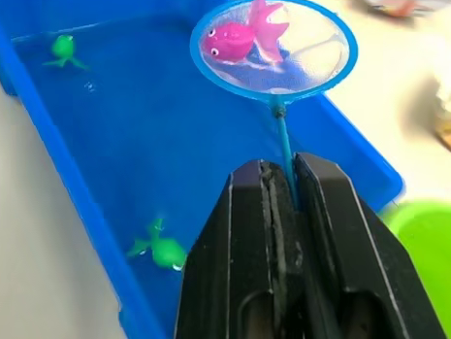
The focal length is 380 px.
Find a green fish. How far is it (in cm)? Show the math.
Position in the image: (63, 48)
Endpoints: (66, 63), (68, 35)
Apparent size = sqrt((68 - 66)^2 + (63 - 35)^2) = 28 px
True size: about 2.2 cm
Distance = focal length * true size / apparent size = 380 * 2.2 / 28 = 29.9 cm
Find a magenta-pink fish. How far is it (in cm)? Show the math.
Position in the image: (230, 43)
Endpoints: (212, 28), (286, 28)
Apparent size = 286 - 212 = 74 px
True size: about 3.5 cm
Distance = focal length * true size / apparent size = 380 * 3.5 / 74 = 18.0 cm
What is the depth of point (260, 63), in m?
0.171
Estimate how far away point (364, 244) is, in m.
0.062
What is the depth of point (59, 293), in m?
0.231
